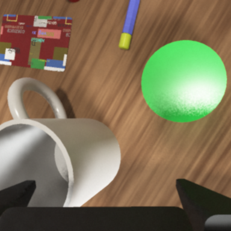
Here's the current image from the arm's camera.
Which way should the end effector shift to line up with the cylinder @ (183, 81), left or right? Format: JSON
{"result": "right"}
Which way should the end effector shift to line up with the mug @ (42, 156), left or right? Format: JSON
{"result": "left"}
Which way should the end effector shift to line up with the card @ (35, 41), left or right? Format: JSON
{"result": "left"}
What forward distance along the approach axis separates the fingertips from the cylinder @ (183, 81), in inches? Format: JSON
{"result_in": 2.0}
Would you say the end effector should go up or down, in its camera view, to point directly at the card @ (35, 41)? Format: JSON
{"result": "up"}
From the camera's perspective on the wrist, up or down to point at the cylinder @ (183, 81)? Format: JSON
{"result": "up"}
